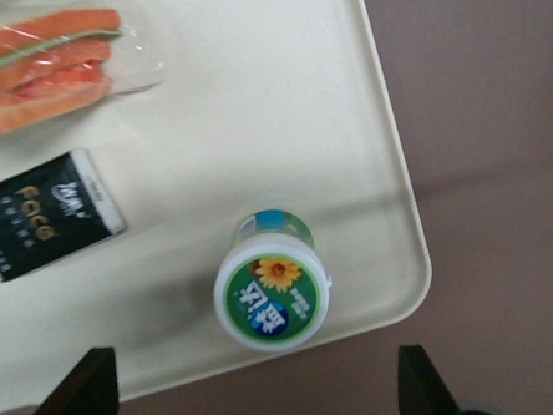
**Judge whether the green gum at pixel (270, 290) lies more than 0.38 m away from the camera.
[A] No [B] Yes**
[A] No

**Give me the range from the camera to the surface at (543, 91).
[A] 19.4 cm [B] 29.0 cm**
[B] 29.0 cm

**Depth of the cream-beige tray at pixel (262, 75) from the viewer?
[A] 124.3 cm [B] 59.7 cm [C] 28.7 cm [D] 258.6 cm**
[C] 28.7 cm

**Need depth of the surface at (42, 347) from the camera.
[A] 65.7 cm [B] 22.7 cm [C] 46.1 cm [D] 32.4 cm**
[D] 32.4 cm

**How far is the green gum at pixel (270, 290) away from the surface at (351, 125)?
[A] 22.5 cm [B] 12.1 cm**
[B] 12.1 cm

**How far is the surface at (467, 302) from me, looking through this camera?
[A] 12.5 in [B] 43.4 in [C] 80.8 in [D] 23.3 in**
[A] 12.5 in

